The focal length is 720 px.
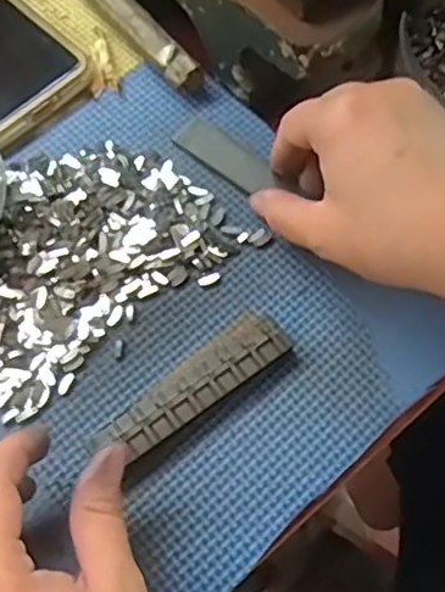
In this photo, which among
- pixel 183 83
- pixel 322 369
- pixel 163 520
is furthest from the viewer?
pixel 183 83

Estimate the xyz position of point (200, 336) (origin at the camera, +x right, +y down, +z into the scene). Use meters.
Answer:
(-0.010, 0.019, 0.331)

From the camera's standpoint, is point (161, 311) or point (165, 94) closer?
point (161, 311)

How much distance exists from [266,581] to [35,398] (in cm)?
78.8

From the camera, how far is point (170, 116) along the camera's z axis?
38.9 cm

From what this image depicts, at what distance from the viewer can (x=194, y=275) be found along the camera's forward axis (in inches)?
13.47

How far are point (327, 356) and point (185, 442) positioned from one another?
75 mm

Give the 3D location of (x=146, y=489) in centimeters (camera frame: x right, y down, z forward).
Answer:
(-3.2, 8.1, 29.5)

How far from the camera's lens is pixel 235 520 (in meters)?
0.291

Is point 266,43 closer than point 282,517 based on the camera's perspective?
No

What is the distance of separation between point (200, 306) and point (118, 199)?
0.066 meters

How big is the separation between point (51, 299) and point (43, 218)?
0.043 m

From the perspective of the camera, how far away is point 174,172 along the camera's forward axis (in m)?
0.368

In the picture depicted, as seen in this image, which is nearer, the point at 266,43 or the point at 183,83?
the point at 266,43

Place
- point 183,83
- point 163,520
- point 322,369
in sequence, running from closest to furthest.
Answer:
point 163,520 → point 322,369 → point 183,83

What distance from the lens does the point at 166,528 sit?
28.8 cm

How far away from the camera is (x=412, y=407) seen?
12.45 inches

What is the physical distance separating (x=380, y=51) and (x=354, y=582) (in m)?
0.794

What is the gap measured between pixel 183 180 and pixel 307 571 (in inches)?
30.55

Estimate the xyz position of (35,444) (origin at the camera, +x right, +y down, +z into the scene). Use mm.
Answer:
(-71, 57, 270)

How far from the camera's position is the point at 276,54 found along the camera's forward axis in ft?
1.107

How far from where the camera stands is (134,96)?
0.395 meters

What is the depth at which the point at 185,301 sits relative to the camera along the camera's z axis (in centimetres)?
33.8
